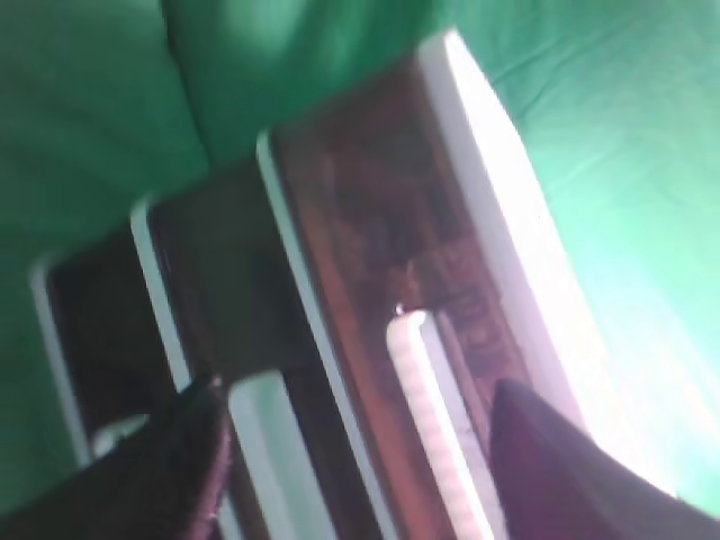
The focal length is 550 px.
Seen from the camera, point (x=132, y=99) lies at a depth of 50.1cm.
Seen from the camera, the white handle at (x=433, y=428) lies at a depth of 21.9cm.
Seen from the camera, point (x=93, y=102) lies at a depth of 45.8cm.
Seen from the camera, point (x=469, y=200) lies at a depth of 23.1cm.
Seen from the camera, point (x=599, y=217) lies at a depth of 42.5cm.
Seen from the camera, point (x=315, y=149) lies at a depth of 26.6cm.
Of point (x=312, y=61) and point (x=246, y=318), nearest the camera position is point (x=246, y=318).
